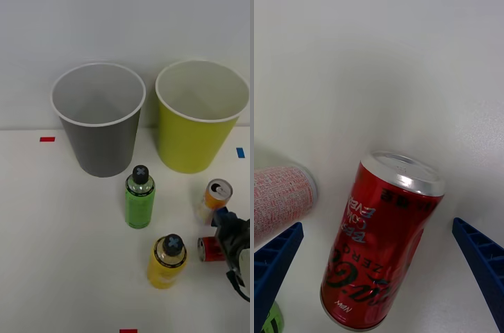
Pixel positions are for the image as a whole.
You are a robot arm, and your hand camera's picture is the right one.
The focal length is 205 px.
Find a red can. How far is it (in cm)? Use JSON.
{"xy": [381, 245], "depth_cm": 10.5}
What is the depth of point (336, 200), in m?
0.17
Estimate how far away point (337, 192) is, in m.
0.17
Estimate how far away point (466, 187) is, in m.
0.14
